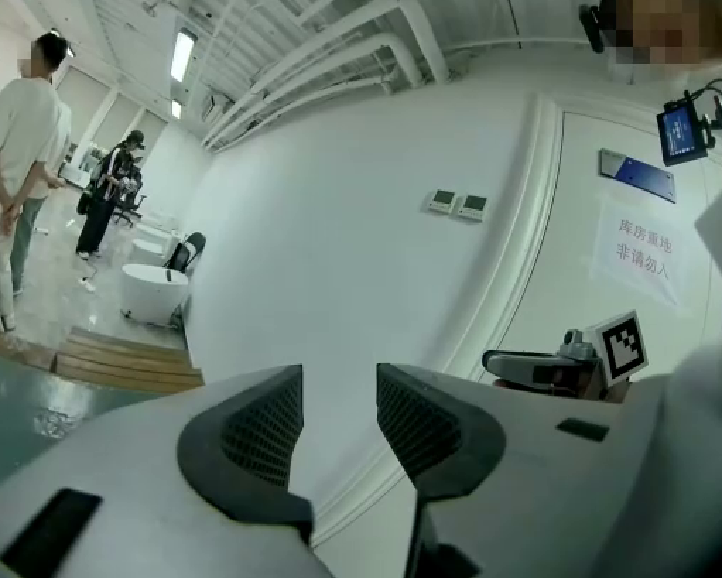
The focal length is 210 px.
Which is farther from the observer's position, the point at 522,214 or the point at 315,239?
the point at 315,239

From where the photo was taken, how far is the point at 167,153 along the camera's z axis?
2985 mm

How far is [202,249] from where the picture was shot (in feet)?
7.004

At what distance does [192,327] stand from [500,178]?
7.967 feet

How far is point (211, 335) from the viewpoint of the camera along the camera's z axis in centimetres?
139.9

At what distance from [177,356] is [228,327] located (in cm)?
72.1

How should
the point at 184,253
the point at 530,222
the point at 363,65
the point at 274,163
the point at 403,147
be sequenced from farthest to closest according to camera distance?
1. the point at 184,253
2. the point at 274,163
3. the point at 363,65
4. the point at 403,147
5. the point at 530,222

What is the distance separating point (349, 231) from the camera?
899mm

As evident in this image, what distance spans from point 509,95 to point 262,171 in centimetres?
197.5

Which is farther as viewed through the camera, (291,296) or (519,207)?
(291,296)

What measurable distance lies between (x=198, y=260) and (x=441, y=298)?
263.8 cm

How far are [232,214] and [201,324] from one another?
111.7 centimetres

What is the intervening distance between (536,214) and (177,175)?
5754 millimetres

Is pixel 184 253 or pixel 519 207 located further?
pixel 184 253

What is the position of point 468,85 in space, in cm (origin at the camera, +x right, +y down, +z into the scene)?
(55.6, -96.7, 71.6)

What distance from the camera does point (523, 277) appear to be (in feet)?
1.690

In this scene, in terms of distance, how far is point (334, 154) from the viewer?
1123mm

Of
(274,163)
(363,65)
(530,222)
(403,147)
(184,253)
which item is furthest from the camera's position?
(184,253)

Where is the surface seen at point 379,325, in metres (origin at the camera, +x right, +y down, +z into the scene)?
(0.062, 0.124, 0.716)

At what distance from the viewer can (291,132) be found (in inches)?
64.28

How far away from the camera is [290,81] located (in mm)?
1165

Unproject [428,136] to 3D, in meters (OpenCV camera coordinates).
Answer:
(0.313, -0.660, 0.783)

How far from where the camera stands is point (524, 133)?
1.799 ft
